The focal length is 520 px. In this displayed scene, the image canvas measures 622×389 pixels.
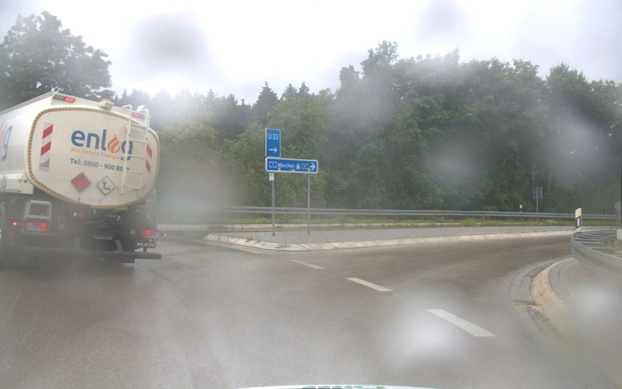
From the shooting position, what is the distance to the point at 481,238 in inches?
827

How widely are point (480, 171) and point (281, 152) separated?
82.9 ft

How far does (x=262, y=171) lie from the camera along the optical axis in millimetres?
17632

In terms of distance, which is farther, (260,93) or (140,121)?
(260,93)

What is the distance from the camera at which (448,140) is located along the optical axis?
39406 mm

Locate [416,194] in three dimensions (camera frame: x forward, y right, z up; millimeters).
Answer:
(38727, 7438, -191)

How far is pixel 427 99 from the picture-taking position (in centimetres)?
3816

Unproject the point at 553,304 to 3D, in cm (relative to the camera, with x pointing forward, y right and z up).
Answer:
(768, 348, -158)

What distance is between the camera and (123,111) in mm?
9536

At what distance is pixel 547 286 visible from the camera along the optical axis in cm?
893

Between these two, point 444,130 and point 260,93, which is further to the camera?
point 444,130

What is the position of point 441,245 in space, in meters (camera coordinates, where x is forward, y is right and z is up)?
(17.96, 4.30, -1.79)

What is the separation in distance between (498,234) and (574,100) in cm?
2558

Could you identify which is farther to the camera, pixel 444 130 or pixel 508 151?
pixel 508 151

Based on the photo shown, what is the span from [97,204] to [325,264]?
1018cm

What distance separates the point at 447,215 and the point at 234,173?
973 inches

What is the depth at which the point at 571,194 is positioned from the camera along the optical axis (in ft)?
167

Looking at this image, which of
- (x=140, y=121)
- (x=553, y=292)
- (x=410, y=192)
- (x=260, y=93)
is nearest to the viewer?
(x=553, y=292)

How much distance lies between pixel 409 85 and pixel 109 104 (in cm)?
3332

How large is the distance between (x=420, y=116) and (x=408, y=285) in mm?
30453

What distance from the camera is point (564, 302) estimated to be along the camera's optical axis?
7.38 metres

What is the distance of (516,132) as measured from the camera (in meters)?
41.3

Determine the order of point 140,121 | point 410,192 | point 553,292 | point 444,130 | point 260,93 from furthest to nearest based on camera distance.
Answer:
1. point 410,192
2. point 444,130
3. point 260,93
4. point 140,121
5. point 553,292
